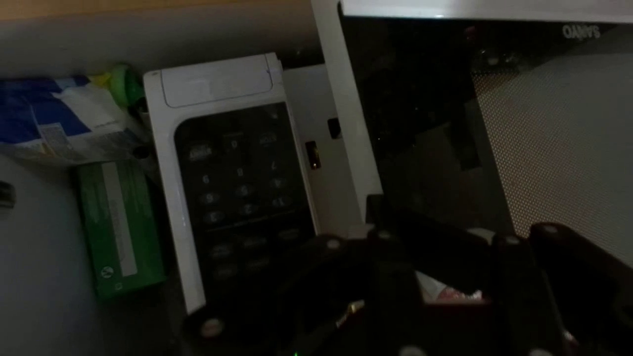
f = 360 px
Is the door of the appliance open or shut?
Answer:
Open
Between the control panel at (242,188) and the point at (114,233), how far is it?
Answer:
Roughly 21.7 cm
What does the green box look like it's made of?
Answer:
It looks like it's made of cardboard.
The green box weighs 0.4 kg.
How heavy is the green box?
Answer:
0.4 kg
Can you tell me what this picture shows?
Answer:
A dim, upside-down view of a white microwave with its door open, beside a green box and a blue-and-white packet, with a dark gripper along the bottom edge.
